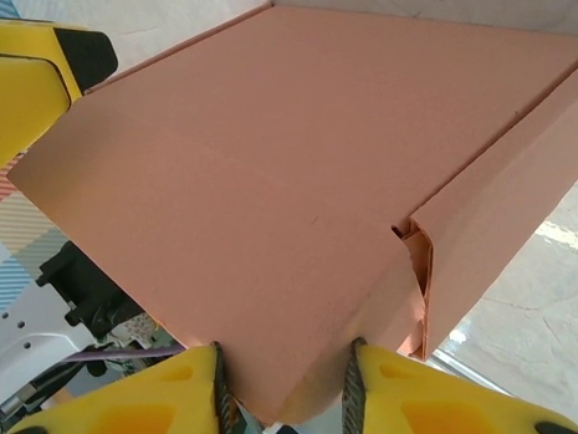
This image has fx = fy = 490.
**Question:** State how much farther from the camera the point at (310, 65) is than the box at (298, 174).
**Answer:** 48 millimeters

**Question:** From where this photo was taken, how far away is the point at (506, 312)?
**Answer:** 250 millimeters

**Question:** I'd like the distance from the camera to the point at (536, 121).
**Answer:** 119 millimeters

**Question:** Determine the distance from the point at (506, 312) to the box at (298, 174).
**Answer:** 178 millimeters

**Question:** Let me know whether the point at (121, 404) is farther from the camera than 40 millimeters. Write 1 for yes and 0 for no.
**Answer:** 1

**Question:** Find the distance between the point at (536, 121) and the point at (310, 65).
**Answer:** 78 millimeters

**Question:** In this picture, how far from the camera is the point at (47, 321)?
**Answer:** 407 millimeters

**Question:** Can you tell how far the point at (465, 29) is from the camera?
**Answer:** 163 millimeters

